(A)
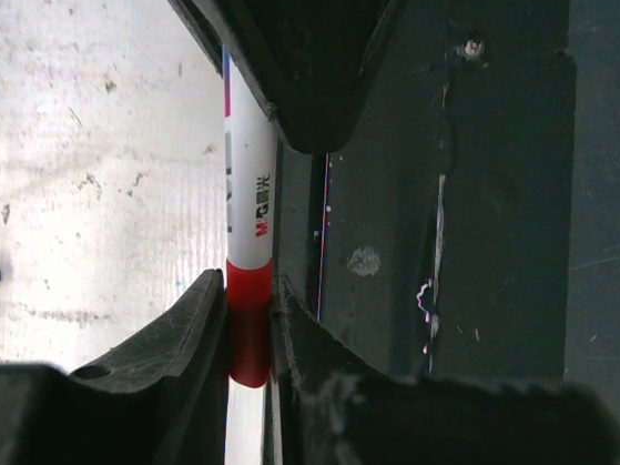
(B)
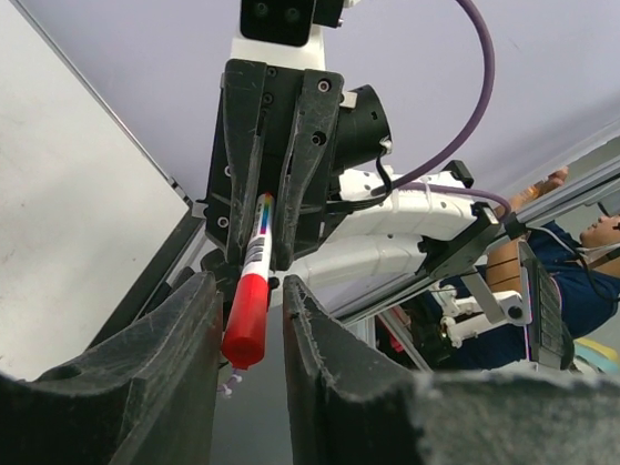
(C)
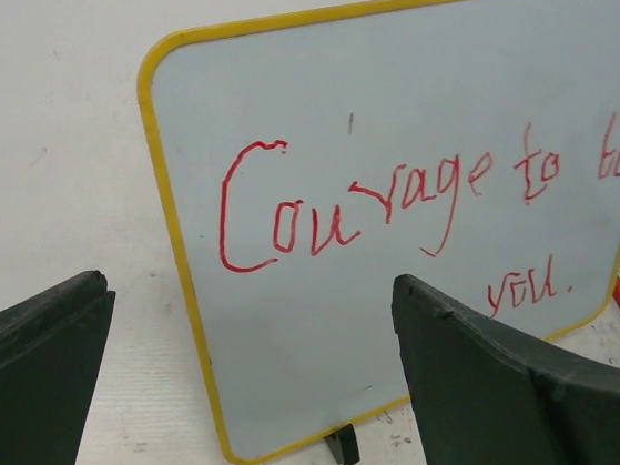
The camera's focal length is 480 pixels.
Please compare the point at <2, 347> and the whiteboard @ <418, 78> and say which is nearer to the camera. point at <2, 347>
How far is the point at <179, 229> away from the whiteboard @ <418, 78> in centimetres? 14.6
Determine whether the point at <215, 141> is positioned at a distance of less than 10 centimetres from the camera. Nope
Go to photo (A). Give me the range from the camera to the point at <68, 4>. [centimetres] 26.6
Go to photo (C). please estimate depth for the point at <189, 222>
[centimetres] 22.9
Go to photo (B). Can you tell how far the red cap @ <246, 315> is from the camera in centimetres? 14.4
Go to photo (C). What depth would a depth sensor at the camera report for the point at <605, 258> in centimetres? 40.5
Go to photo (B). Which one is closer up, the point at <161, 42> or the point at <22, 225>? point at <22, 225>
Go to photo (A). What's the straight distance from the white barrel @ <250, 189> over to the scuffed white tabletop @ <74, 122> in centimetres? 21.4
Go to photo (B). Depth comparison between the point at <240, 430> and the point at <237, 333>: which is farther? point at <240, 430>
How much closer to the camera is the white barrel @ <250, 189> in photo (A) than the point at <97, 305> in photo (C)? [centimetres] 3.1
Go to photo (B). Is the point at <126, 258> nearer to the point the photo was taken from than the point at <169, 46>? Yep
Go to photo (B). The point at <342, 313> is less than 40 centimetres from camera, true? Nope
